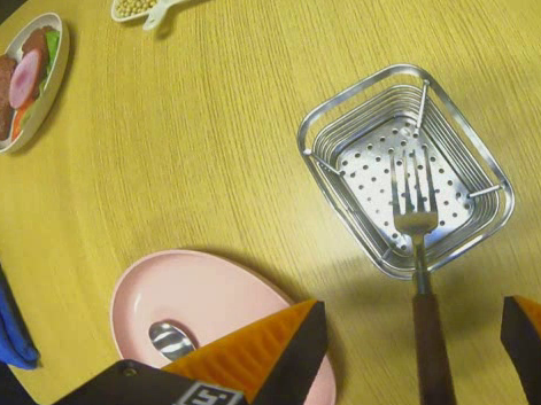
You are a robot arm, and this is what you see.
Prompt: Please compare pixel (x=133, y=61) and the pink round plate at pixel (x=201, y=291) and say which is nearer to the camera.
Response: pink round plate at pixel (x=201, y=291)

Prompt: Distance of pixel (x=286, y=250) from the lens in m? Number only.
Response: 0.275

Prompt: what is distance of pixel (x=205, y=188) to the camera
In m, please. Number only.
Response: 0.303

